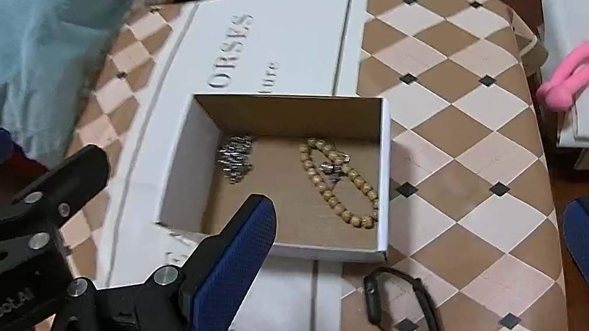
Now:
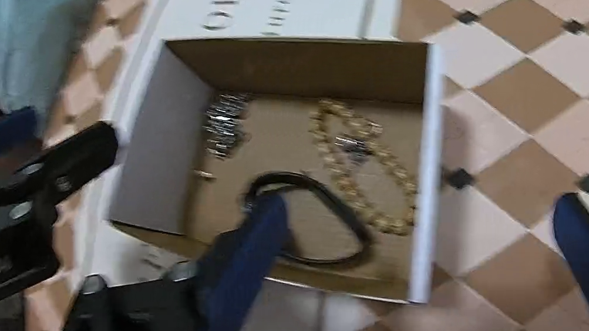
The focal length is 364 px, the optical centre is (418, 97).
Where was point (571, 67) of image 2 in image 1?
[484, 110]
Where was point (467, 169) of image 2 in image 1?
[411, 183]
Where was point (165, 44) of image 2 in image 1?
[194, 98]
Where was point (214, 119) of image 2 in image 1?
[226, 154]
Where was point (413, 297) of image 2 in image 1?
[379, 247]
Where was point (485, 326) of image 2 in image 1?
[433, 290]
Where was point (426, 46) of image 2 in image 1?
[379, 100]
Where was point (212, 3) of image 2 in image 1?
[215, 67]
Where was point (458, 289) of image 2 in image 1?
[411, 264]
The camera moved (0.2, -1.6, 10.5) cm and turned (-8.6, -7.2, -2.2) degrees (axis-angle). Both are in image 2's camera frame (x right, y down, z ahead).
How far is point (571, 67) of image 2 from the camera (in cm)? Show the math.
Same point in image 1: (484, 110)
Lens distortion: too large to triangulate
Estimated depth ≈ 24.4 cm
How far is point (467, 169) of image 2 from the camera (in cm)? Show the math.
Same point in image 1: (411, 183)
Lens distortion: small
Without the rotation = (411, 183) rotated by (8.6, 7.2, 2.2) degrees = (454, 128)
Shift in y = 128 - 169 = -41 px
Pixels from centre = 128 - 97 = 31 px
Depth = (focal length * move down - pixels from centre * move ahead) / shift = (364 * (-1.6) - 31 * 10.5) / (-41) = (-582.4 - 325.5) / (-41) = -907.9 / (-41) = 22.1 cm
